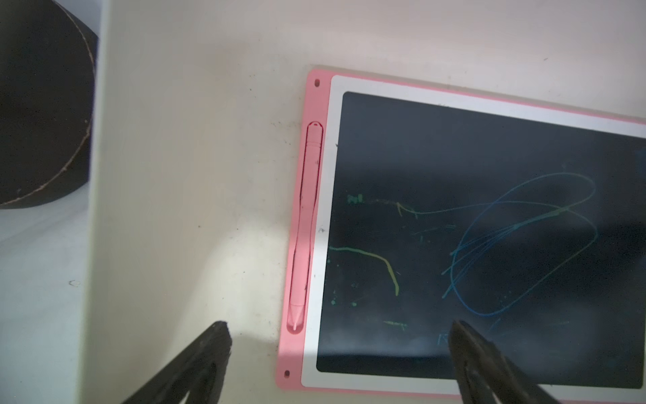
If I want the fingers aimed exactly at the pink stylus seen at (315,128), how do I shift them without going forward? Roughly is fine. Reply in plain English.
You point straight at the pink stylus after moving 0.01 m left and 0.06 m up.
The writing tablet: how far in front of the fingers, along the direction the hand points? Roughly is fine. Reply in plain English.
The forward distance from the fingertips along the approach axis to the writing tablet is 0.06 m.
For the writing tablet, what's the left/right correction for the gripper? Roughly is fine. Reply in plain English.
The lateral offset of the writing tablet from the gripper fingertips is 0.09 m right.
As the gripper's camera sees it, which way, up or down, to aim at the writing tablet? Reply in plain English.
To be aimed dead at the writing tablet, I should move in my camera view up.
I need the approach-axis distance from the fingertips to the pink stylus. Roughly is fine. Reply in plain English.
In the gripper's forward direction, the gap from the tips to the pink stylus measures 0.08 m.
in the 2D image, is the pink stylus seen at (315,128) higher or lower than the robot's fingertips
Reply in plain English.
The pink stylus seen at (315,128) is higher in the 2D image.
